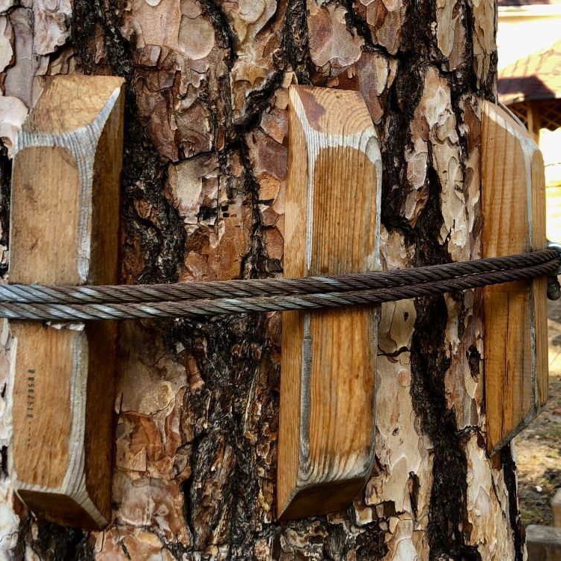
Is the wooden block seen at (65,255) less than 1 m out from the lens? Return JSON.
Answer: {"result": true}
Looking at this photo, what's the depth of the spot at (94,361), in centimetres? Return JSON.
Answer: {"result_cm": 75.3}
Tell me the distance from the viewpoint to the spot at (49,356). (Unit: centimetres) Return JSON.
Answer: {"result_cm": 73.9}
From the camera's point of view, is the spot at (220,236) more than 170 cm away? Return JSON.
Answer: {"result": false}
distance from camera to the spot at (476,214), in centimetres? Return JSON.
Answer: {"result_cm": 87.6}
